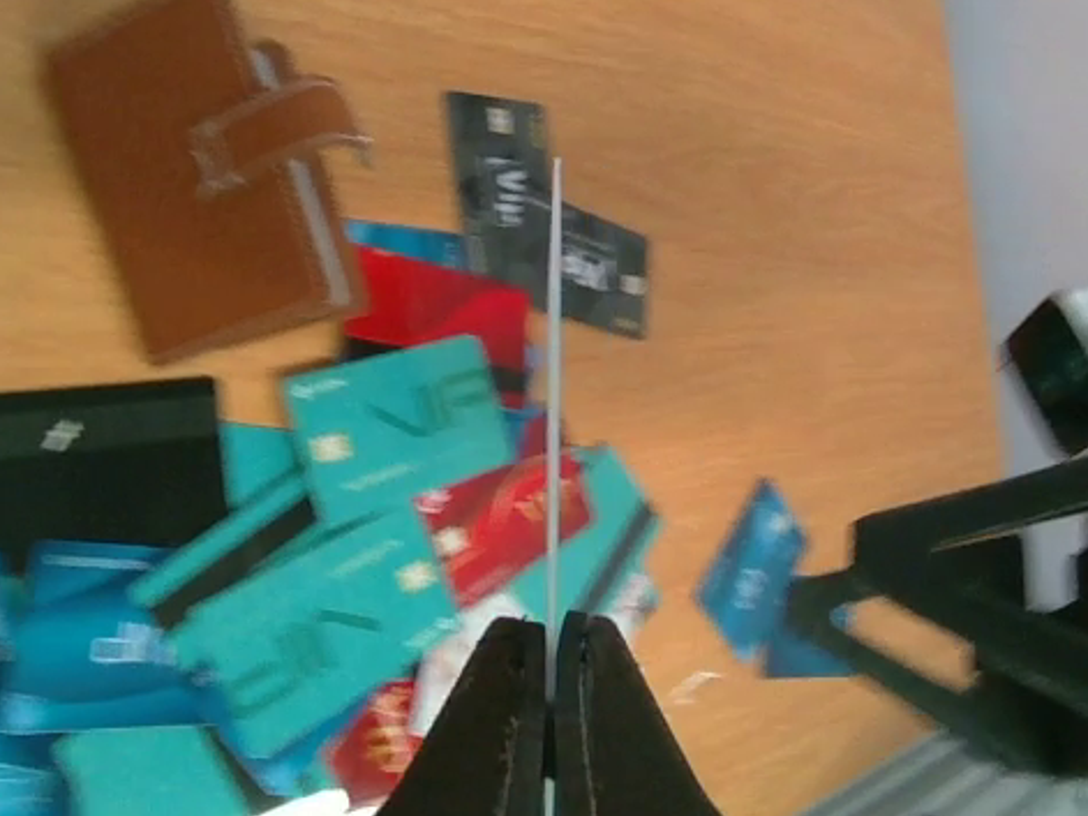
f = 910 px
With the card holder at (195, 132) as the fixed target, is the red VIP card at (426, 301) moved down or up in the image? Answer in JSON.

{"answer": "up"}

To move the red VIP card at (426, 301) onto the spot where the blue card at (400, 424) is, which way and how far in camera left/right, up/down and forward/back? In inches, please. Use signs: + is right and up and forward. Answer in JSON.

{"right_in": -0.3, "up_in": -1.8, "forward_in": -0.8}

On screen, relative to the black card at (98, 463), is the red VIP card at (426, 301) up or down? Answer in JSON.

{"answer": "up"}

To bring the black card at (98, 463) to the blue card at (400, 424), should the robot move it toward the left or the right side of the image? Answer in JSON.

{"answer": "right"}

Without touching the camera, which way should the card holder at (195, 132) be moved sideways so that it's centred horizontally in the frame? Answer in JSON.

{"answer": "right"}

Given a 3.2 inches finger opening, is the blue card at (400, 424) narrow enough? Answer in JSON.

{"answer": true}

